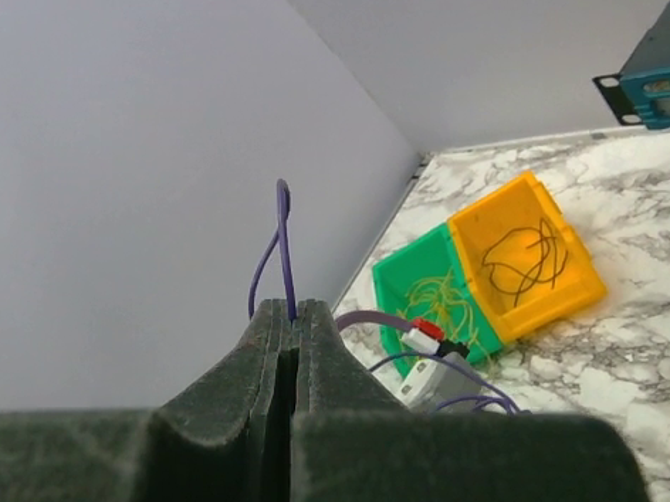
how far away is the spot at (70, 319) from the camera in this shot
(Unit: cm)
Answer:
74 cm
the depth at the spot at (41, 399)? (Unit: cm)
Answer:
72 cm
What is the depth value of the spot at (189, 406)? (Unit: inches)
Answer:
3 in
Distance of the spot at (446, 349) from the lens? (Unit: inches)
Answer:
12 in
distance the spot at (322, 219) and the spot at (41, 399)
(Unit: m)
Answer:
0.50 m
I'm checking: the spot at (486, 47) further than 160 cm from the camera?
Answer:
no
